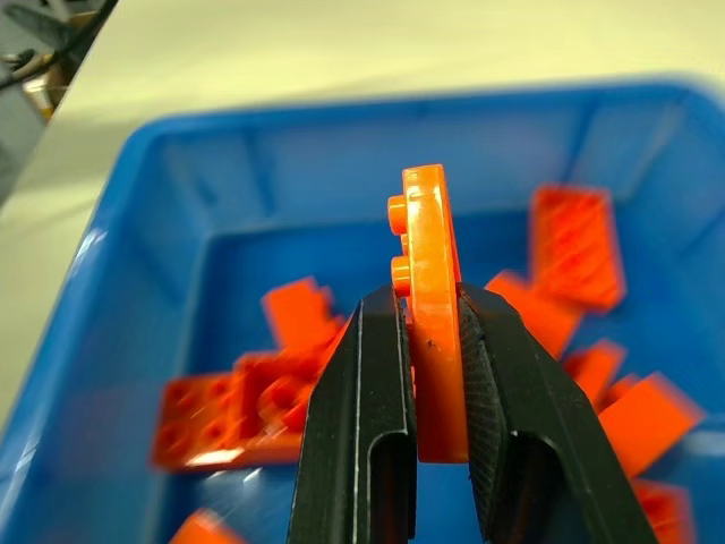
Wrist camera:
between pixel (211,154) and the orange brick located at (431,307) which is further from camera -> pixel (211,154)
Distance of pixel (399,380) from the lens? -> around 6.4 cm
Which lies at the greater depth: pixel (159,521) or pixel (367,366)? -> pixel (159,521)
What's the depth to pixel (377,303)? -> around 8.4 cm
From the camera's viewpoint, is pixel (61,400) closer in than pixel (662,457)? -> yes
